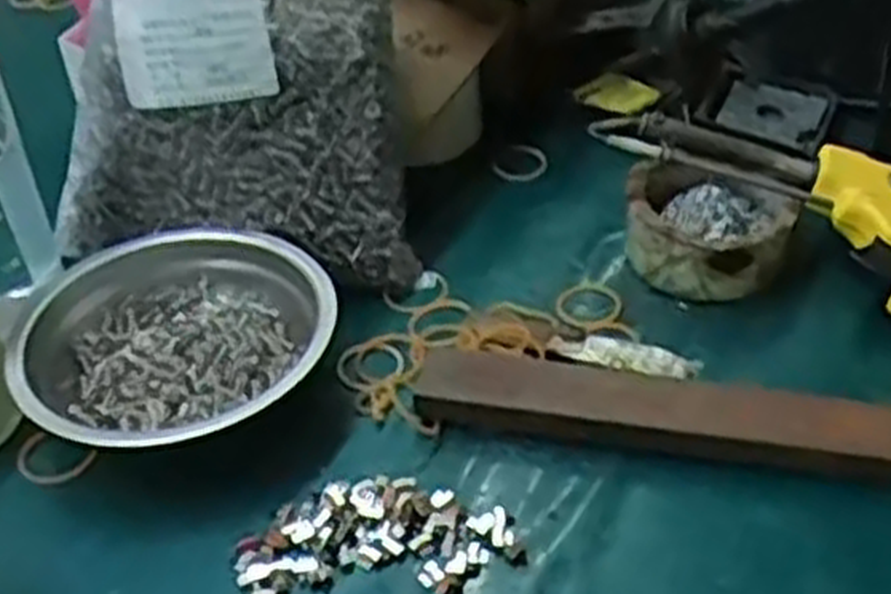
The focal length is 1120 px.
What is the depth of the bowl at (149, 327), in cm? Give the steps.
Opposite edges: (9, 391), (333, 283)
Physical span ≈ 14.7 cm
Span in pixels = √((333 - 9)² + (391 - 283)²) = 342 px
Depth = focal length · physical span / span in pixels = 1120 · 14.7 / 342 = 48.1 cm
